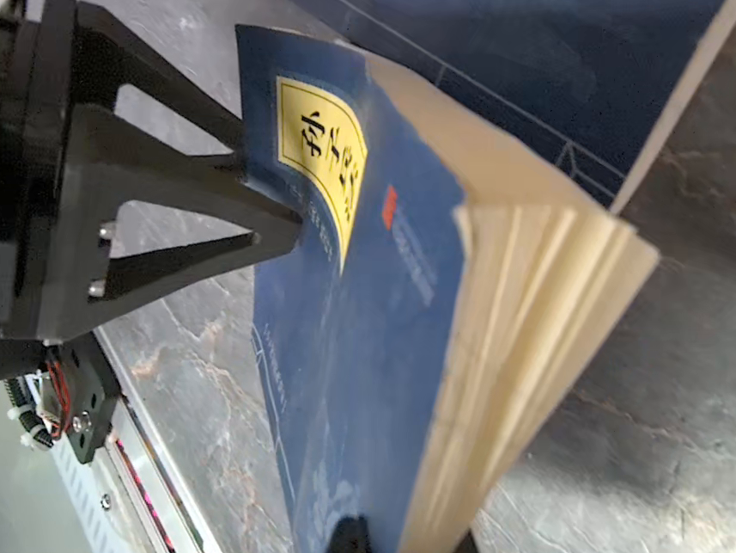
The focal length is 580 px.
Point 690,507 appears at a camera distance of 0.155 meters.
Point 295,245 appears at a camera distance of 0.199 meters.
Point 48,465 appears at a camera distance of 0.468 meters.
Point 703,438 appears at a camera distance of 0.150 meters.
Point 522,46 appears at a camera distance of 0.158 meters.
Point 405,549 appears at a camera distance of 0.084 meters.
